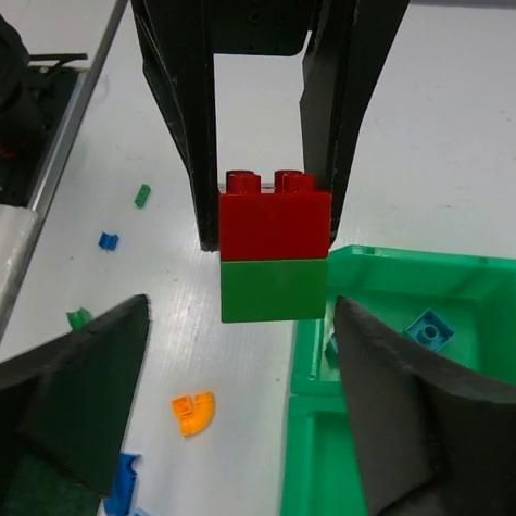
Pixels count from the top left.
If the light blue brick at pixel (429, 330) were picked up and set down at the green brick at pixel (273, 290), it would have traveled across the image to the left.
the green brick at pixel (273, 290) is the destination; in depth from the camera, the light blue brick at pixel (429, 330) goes closer
